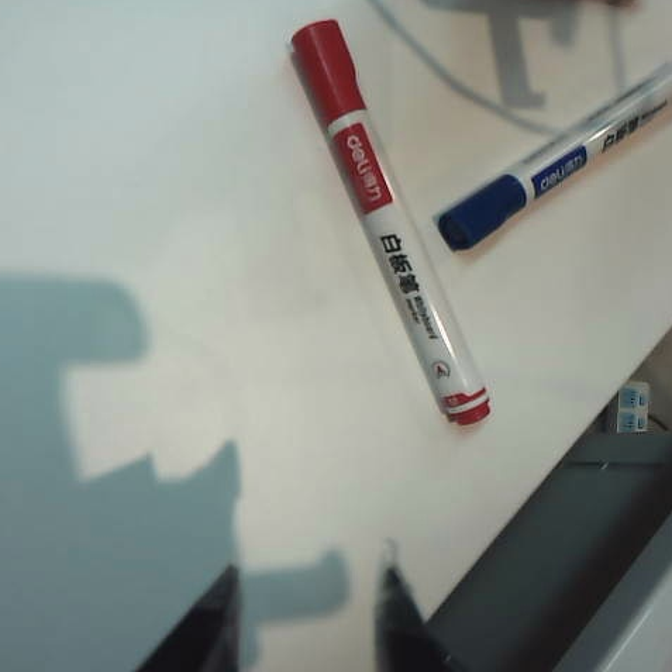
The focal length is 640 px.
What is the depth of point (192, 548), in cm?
19.5
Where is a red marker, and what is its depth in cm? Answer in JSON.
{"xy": [392, 223], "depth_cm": 21.4}
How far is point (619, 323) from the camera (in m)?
0.260
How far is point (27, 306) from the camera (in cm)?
18.5
